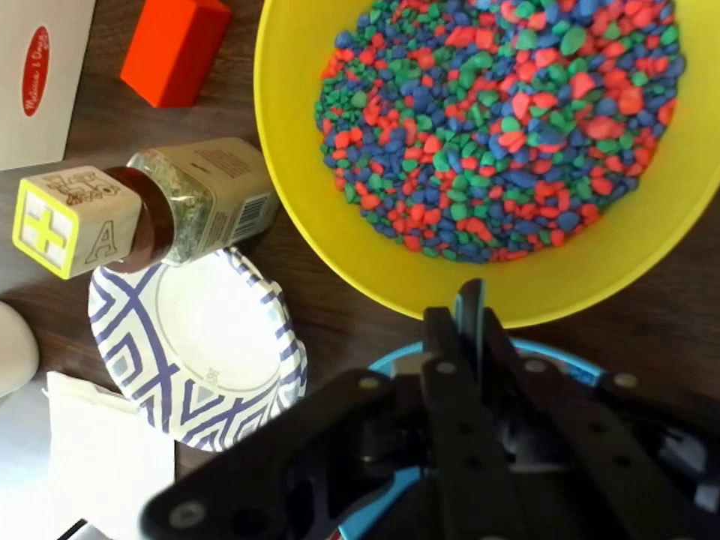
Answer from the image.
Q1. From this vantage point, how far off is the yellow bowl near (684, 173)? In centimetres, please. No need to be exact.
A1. 20 centimetres.

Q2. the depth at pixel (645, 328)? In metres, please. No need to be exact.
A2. 0.27 metres.

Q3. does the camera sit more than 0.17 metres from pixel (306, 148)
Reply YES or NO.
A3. YES.

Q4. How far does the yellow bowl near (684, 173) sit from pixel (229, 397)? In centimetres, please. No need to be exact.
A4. 30 centimetres.

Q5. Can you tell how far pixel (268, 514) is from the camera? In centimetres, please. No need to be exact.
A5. 9 centimetres.

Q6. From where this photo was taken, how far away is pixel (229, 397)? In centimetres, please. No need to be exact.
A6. 37 centimetres.

